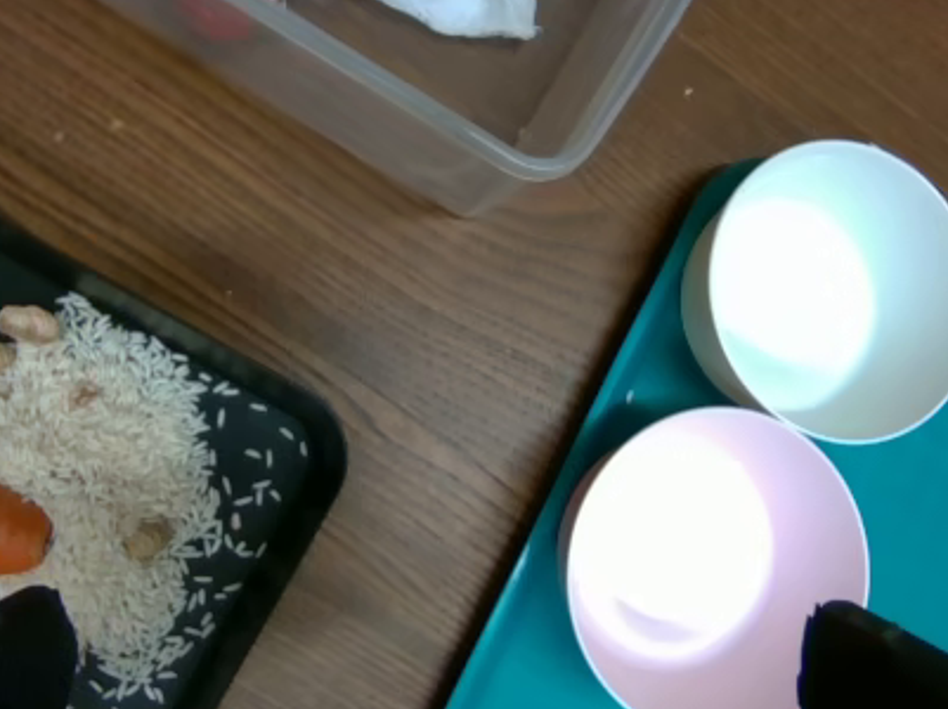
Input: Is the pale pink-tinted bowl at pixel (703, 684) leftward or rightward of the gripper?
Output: right
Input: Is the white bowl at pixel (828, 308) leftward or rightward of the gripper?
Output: right
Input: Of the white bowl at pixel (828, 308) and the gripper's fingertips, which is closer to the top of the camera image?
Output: the white bowl at pixel (828, 308)
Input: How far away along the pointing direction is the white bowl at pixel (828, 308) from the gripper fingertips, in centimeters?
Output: roughly 25cm
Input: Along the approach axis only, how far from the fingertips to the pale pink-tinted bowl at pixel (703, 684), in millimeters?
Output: roughly 146mm
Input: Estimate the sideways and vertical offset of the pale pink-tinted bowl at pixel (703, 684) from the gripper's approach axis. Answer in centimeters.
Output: right: 11cm, then down: 18cm
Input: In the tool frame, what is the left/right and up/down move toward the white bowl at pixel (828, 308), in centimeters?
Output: right: 18cm, then down: 6cm
